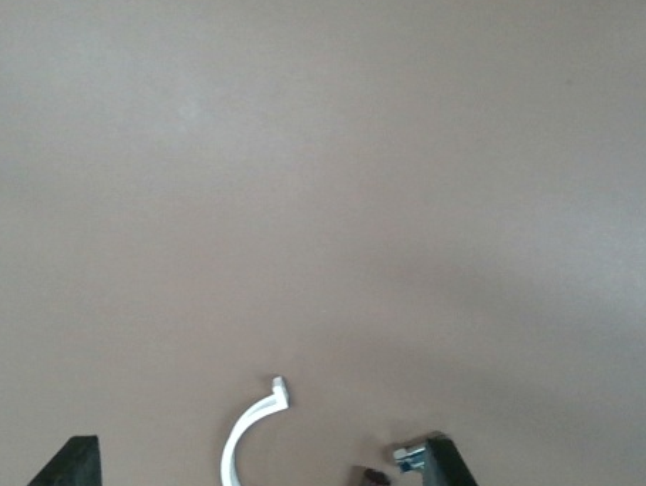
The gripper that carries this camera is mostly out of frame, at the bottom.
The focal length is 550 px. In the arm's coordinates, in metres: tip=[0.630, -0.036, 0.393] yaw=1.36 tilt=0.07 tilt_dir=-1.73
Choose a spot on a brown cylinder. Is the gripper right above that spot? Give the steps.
Brown cylinder: at (374, 482)
Where the gripper would land: (313, 286)
Gap right in the picture ≈ 0.060 m
Gap up in the picture ≈ -0.199 m
Picture right, in the arm's axes = (cos(yaw), sin(yaw)) = (cos(1.36), sin(1.36)) = (0.209, 0.978)
Picture up, in the arm's axes = (-sin(yaw), cos(yaw)) = (-0.978, 0.209)
Move = gap right · picture right + gap up · picture up = 0.060 · (0.209, 0.978) + (-0.199) · (-0.978, 0.209) = (0.207, 0.017) m
Target = tip + move = (0.630, -0.036) + (0.207, 0.017) = (0.837, -0.019) m
Length of the move = √(0.207² + 0.017²) = 0.208 m
Lined up (within 0.02 m)? 0.208 ≥ 0.02, so no
